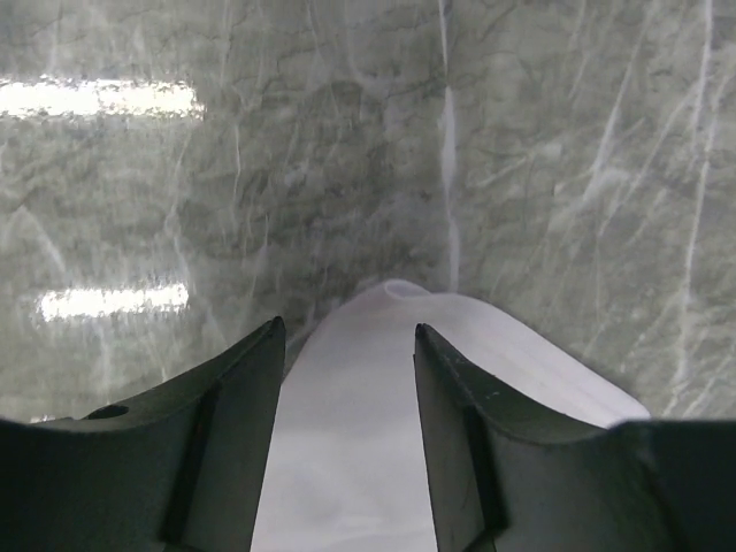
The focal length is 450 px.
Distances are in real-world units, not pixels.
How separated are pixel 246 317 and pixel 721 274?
0.674 feet

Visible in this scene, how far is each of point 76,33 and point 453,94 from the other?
0.105m

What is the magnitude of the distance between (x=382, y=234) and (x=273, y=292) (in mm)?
42

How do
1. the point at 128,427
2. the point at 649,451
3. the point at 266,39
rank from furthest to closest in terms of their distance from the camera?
the point at 266,39, the point at 128,427, the point at 649,451

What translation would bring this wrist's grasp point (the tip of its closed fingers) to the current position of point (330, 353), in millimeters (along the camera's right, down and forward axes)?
(-7, 10, 17)

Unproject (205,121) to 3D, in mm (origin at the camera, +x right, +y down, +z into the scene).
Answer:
(-46, -45, 128)

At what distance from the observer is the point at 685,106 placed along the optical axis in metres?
0.163

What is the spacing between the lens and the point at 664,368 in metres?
0.213

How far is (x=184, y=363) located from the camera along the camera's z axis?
6.06 inches

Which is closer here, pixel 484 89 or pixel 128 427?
pixel 128 427

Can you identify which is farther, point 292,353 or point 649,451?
point 292,353

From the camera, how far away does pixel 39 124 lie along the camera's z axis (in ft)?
0.389

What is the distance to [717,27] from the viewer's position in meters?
0.154

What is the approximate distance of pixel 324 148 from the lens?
138mm

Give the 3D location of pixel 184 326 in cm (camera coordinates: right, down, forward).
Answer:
(-6.0, 1.6, 14.9)

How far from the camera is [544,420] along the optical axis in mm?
73

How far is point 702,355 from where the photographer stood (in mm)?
216

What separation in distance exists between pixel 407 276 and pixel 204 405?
3.74 inches

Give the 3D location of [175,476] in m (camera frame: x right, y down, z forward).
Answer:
(-0.029, 0.030, 0.068)

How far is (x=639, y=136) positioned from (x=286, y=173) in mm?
128

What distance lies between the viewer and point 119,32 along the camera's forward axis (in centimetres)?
11.5

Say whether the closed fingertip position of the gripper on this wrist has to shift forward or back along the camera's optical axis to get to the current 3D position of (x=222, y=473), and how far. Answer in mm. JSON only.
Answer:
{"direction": "back", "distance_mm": 60}

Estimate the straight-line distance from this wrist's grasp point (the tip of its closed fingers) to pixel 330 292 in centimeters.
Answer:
1.6

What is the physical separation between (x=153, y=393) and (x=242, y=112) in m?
0.082

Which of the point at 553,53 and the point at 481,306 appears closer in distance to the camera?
the point at 553,53

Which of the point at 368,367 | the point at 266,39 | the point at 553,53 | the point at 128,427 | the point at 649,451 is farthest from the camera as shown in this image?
the point at 368,367

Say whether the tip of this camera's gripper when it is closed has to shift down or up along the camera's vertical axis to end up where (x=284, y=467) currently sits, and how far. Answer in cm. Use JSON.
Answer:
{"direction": "down", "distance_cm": 5.8}
